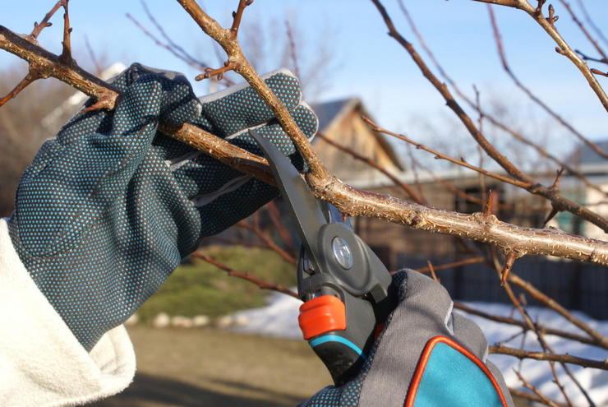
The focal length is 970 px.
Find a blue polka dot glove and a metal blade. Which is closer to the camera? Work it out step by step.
Blue polka dot glove: pixel (137, 192), depth ~ 62.1 cm
Metal blade: pixel (295, 196), depth ~ 54.8 cm
Comparison: 54.8 < 62.1
Answer: metal blade
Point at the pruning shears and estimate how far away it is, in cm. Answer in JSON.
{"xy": [331, 274], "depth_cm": 54.3}
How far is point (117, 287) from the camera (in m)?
0.639
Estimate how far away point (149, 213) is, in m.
0.630
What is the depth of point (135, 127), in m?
0.581
